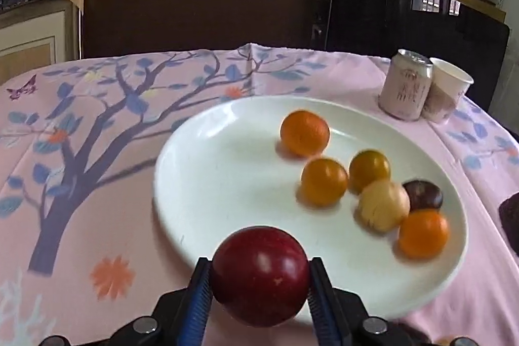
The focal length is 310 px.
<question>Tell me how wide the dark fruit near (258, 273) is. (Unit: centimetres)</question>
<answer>3.5 cm</answer>
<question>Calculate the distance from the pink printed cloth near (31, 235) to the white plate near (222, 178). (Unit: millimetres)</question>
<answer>172 mm</answer>
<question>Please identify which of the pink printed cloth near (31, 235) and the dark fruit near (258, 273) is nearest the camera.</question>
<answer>the dark fruit</answer>
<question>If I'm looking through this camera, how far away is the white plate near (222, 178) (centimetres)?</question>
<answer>26.2 cm</answer>
